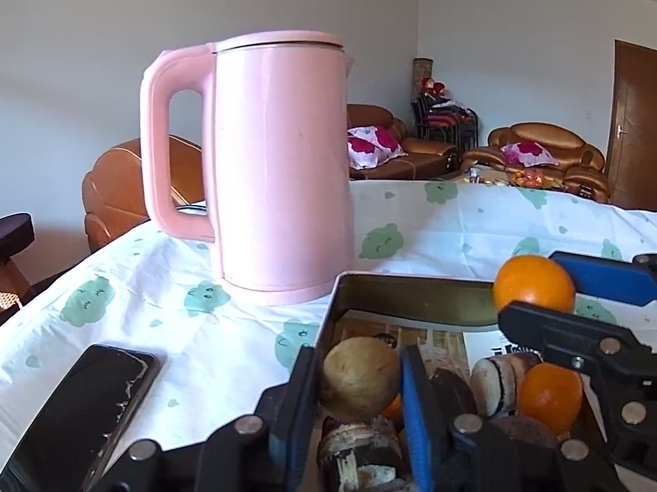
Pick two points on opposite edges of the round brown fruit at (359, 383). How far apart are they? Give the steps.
Real size ≈ 2.7 cm
Edges: (358, 420), (362, 335)
Apparent size = √((362 − 358)² + (420 − 335)²) = 85 px
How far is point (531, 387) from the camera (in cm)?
15.6
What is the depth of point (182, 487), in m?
0.061
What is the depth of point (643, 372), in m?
0.072
